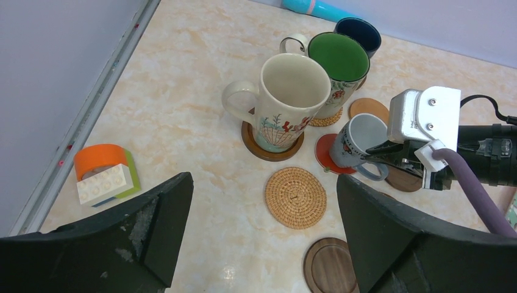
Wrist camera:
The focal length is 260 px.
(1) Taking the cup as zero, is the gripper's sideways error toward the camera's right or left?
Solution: Left.
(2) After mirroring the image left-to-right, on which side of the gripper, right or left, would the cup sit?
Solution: Left.
